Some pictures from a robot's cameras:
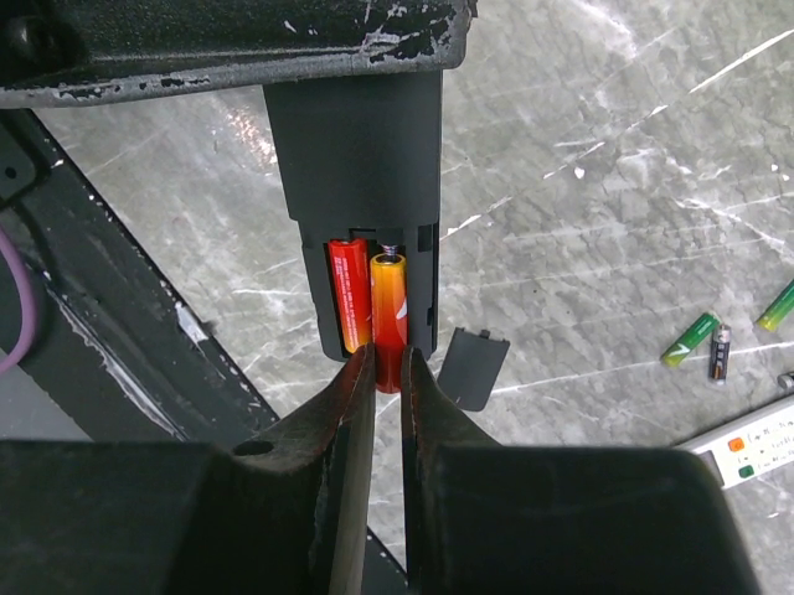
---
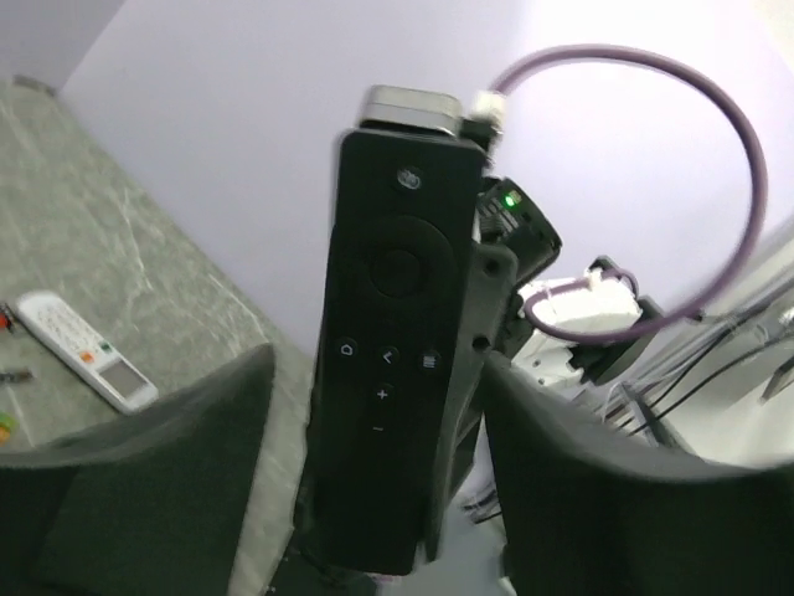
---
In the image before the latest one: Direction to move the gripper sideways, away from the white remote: left.
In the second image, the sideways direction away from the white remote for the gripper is right.
